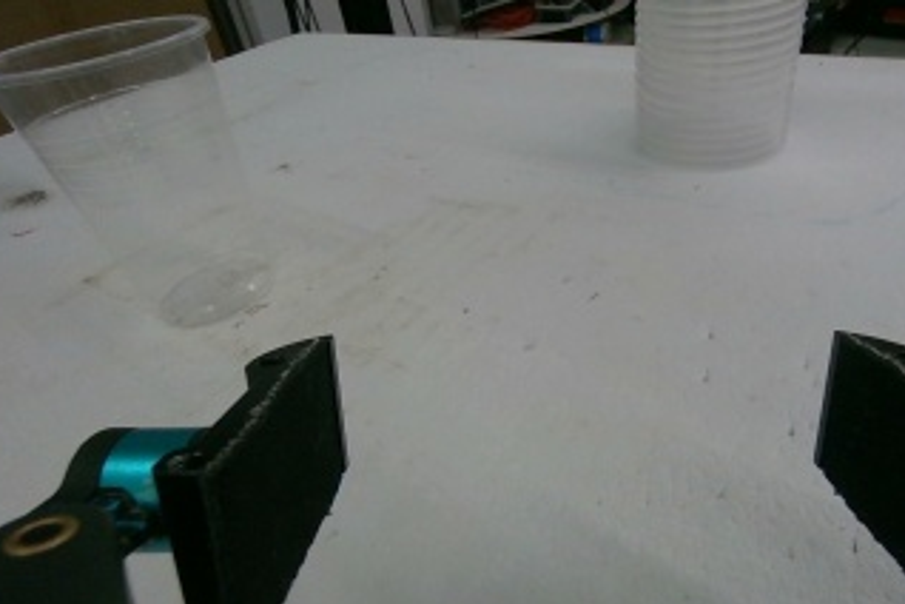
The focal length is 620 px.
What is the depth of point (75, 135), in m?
0.181
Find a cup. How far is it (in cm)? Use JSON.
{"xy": [718, 47], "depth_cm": 24.4}
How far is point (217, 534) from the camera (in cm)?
6.5
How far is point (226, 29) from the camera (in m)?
1.911
